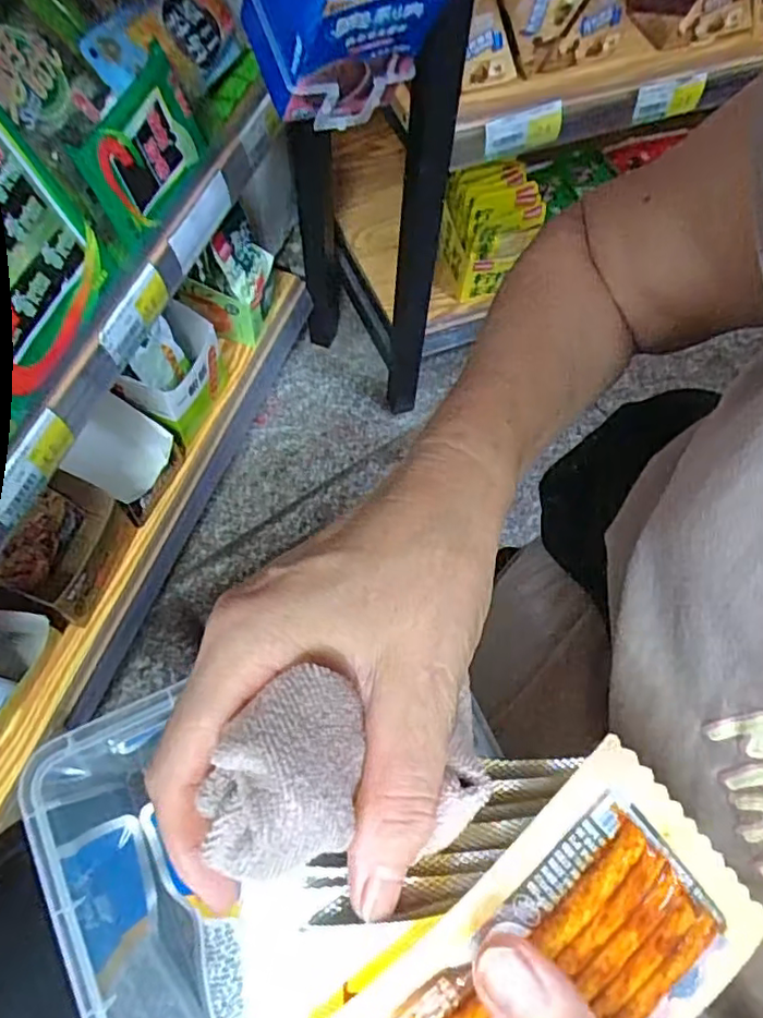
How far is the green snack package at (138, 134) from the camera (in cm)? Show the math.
Endpoints: (154, 46), (128, 247)
Actual size ≈ 15.3 cm
Size in pixels = √((154 − 128)² + (247 − 46)²) = 203 px
Focal length ≈ 670 px
Depth = focal length × actual size / size in pixels = 670 × 15.3 / 203 = 50.5 cm
